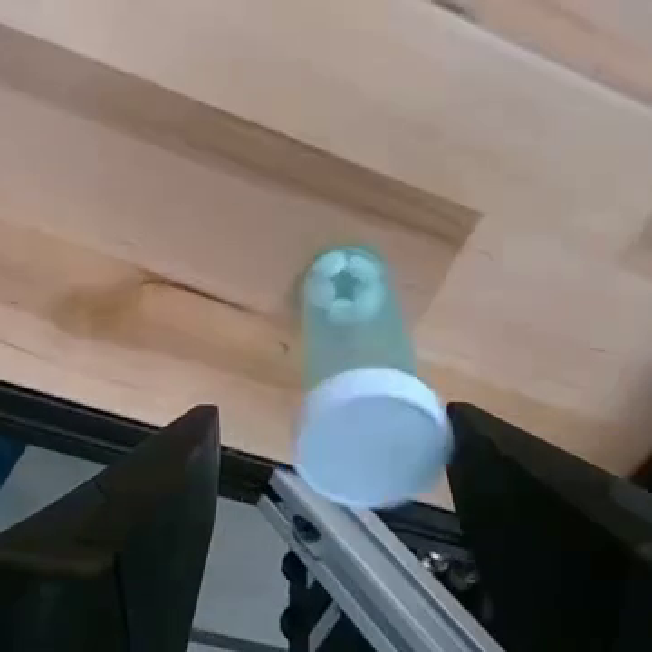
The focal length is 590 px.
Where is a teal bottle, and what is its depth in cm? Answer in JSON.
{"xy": [348, 316], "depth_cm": 12.7}
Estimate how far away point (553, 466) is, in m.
0.077
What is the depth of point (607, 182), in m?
0.139
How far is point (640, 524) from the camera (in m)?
0.061
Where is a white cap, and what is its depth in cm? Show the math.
Position in the image: (372, 435)
Edge pixels: (297, 438), (450, 438)
Apparent span = 450 − 297 = 153 px
Physical span ≈ 2.5 cm
Depth = focal length × physical span / apparent span = 590 × 2.5 / 153 = 9.6 cm
